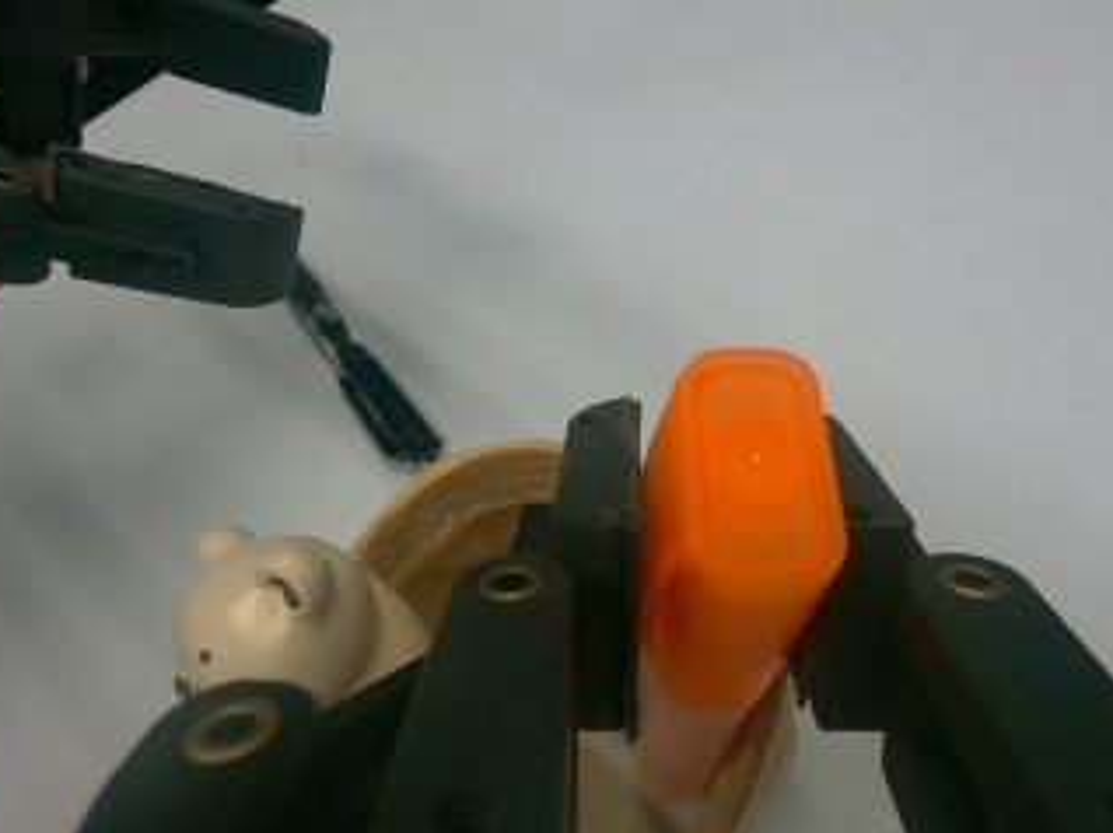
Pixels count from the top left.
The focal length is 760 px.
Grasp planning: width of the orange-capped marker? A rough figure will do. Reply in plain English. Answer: roughly 19 mm
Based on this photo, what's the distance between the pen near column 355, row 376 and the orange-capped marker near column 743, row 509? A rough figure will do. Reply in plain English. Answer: Around 201 mm, point to point.
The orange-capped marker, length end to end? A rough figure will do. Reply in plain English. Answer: around 43 mm
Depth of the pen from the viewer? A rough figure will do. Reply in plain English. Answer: 246 mm, roughly.
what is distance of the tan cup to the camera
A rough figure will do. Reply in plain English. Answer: I'd say 127 mm.
